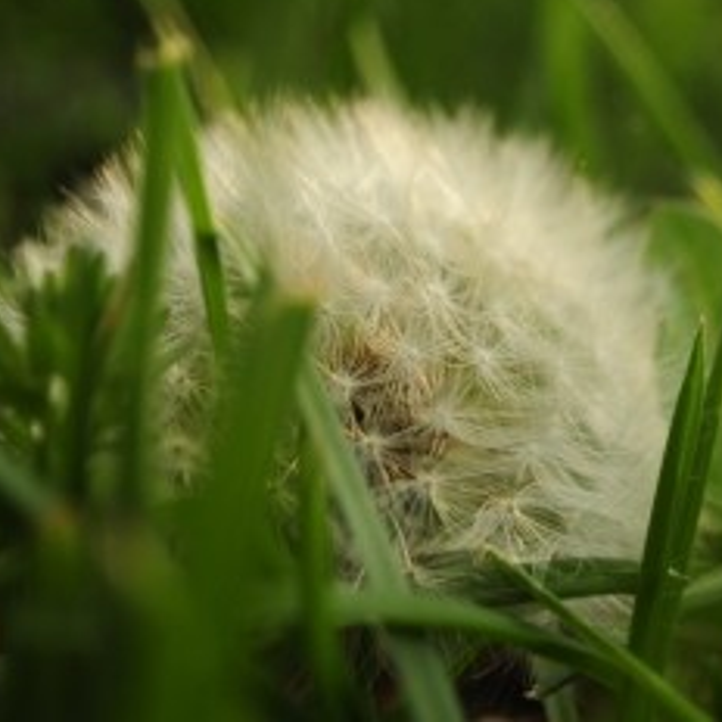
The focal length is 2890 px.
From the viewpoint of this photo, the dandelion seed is 7.3 inches away.
